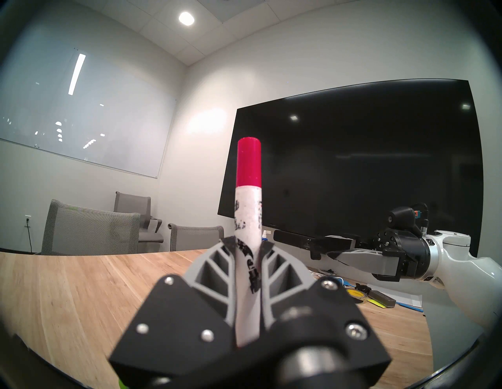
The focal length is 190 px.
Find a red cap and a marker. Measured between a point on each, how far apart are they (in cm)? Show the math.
Red cap: at (248, 146), depth ≈ 12.2 cm
Marker: at (246, 216), depth ≈ 11.3 cm
Gap in the image plane ≈ 4.4 cm
Depth gap = 12.2 - 11.3 = 0.9 cm
Total distance = √(gap in the image plane² + depth gap²) = √(4.4² + 0.9²) = 4.5 cm
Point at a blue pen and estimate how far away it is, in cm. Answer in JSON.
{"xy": [401, 304], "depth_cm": 70.1}
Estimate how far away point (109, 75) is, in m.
1.93
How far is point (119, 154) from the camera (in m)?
2.16
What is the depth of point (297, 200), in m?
1.19
